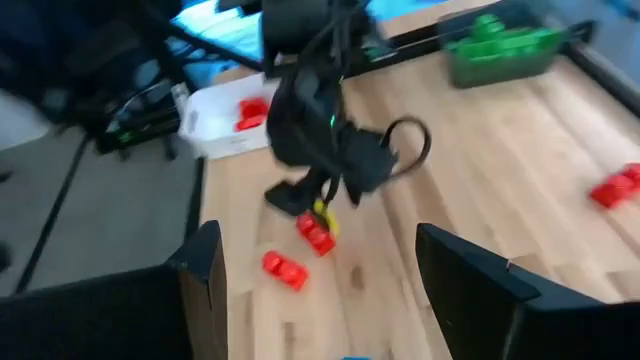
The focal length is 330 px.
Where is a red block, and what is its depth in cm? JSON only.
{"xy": [285, 269], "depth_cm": 44.6}
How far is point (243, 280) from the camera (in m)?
0.488
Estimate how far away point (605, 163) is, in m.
0.464
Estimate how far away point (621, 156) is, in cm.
46.5
